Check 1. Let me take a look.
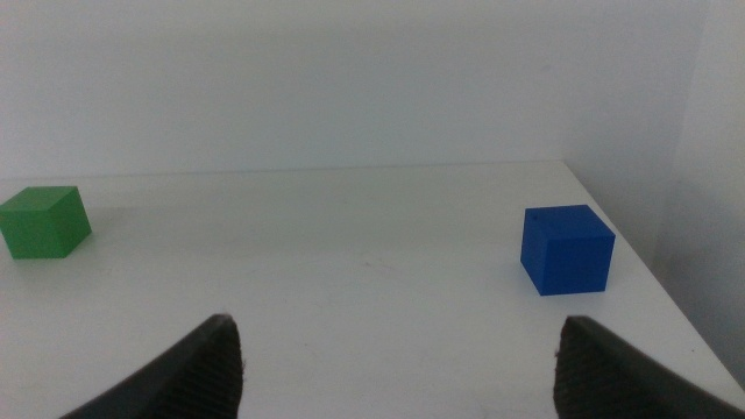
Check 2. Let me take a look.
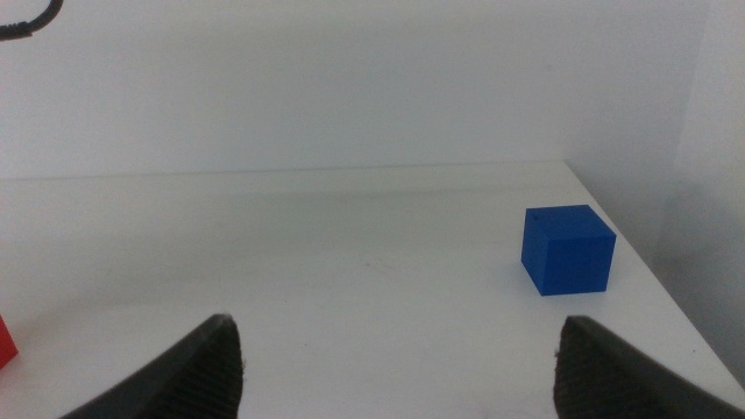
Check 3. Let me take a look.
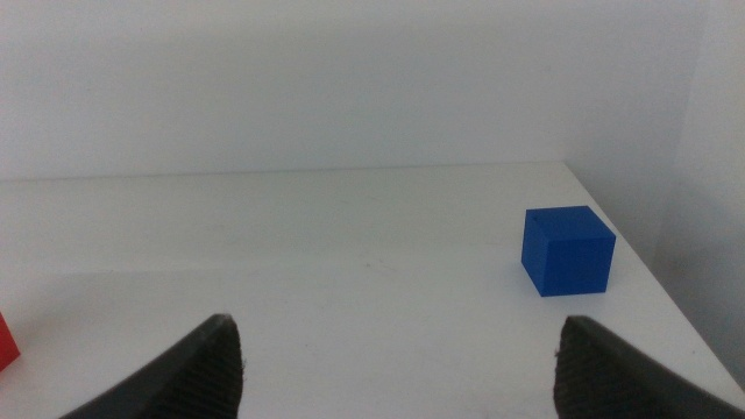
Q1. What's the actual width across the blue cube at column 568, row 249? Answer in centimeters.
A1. 6.9 cm.

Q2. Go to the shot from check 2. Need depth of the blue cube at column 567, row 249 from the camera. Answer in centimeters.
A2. 37.9 cm.

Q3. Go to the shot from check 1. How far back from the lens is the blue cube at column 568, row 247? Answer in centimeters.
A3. 37.9 cm.

